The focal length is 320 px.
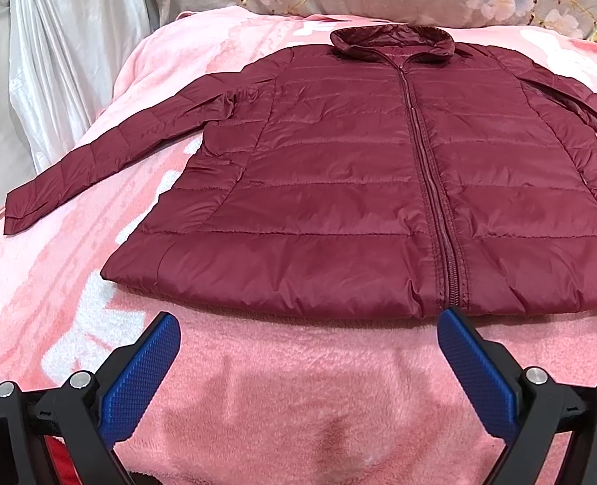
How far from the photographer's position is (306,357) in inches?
7.45

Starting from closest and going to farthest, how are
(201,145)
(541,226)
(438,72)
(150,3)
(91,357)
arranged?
(541,226)
(91,357)
(201,145)
(438,72)
(150,3)

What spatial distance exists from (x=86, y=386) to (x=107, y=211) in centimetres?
31.8

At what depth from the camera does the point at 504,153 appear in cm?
24.8

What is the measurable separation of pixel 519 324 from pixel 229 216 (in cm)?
23.0

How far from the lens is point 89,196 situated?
0.352 m

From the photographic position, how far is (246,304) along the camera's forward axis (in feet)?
0.620

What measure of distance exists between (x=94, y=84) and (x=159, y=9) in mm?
294

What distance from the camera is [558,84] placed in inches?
12.40

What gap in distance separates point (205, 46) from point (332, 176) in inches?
20.56

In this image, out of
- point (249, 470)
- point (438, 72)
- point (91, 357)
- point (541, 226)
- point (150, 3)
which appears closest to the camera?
point (249, 470)

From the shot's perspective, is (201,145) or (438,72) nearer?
(201,145)

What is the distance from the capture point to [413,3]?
0.559 meters

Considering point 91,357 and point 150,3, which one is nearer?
point 91,357

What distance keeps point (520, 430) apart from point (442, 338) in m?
0.059

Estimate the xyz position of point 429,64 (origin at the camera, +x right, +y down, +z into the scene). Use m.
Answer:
(0.214, -0.286, 0.422)

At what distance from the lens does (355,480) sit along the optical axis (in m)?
0.134

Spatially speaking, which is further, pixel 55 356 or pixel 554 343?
pixel 55 356

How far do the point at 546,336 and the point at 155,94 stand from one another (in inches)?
27.31

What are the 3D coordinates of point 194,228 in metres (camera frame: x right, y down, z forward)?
(-0.084, -0.011, 0.244)

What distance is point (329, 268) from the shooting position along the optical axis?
0.609 ft

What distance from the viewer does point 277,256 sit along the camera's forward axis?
7.93 inches

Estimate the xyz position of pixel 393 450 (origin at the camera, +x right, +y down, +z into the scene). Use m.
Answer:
(0.051, 0.116, 0.141)
